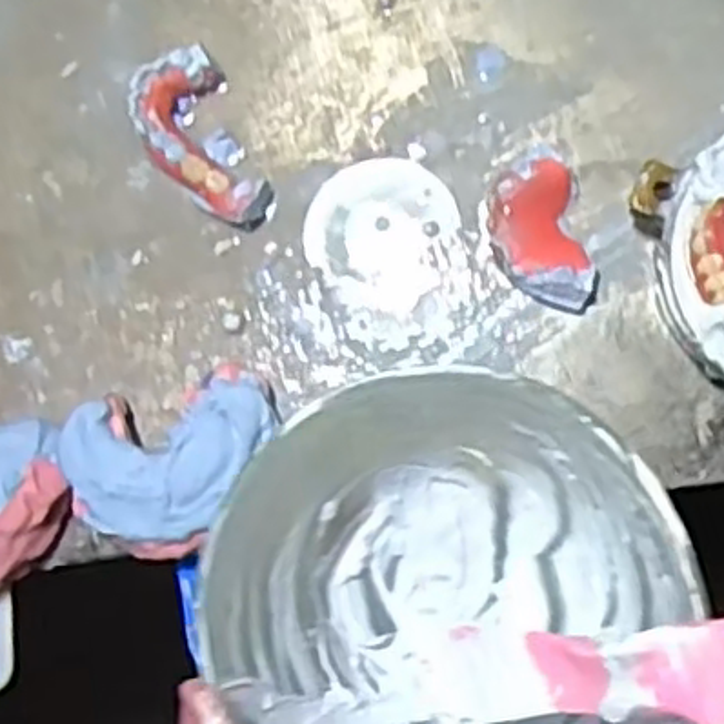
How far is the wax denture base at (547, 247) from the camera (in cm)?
40.2
